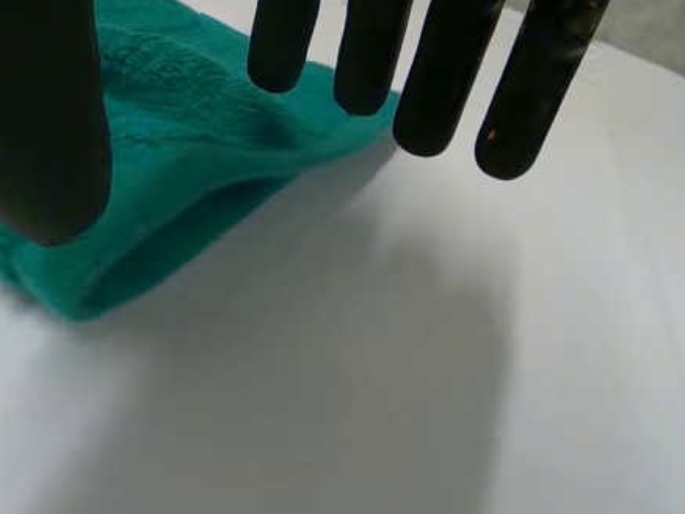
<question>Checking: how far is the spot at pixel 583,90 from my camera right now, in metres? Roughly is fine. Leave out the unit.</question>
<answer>0.47</answer>
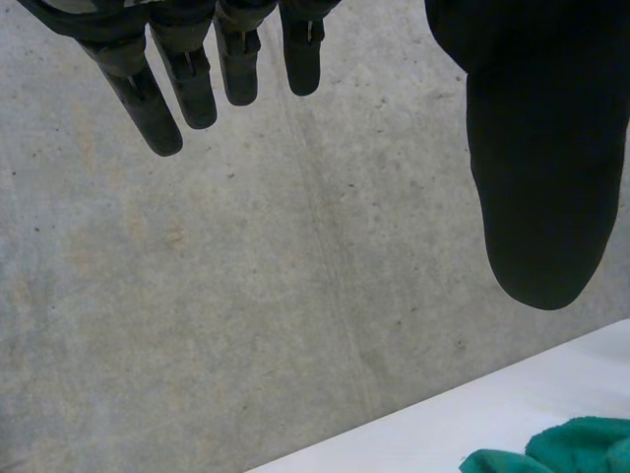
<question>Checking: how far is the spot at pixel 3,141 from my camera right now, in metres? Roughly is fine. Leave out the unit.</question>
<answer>0.58</answer>
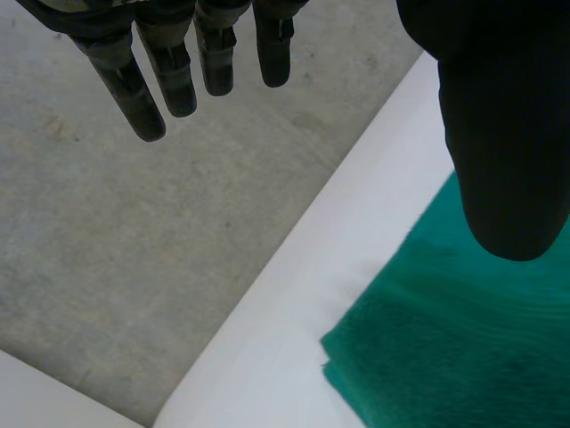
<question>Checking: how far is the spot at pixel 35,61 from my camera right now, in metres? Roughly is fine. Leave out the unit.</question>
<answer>0.53</answer>
